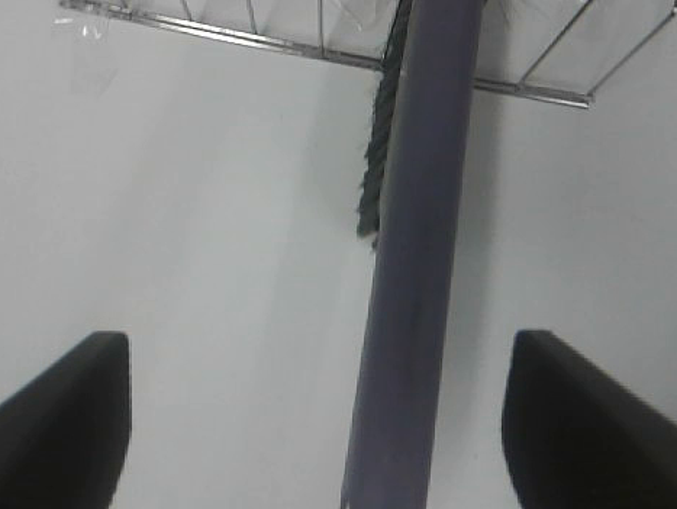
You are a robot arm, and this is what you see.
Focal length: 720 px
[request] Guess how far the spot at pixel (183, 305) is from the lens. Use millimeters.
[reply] 389 millimeters or so.
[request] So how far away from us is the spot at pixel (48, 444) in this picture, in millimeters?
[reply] Maybe 87 millimeters.
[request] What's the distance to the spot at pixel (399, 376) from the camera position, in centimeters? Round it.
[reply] Roughly 26 centimeters from the viewpoint.
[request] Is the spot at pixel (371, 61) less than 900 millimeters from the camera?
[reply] Yes.
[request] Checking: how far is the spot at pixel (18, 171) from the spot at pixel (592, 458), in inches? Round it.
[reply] Around 15 inches.
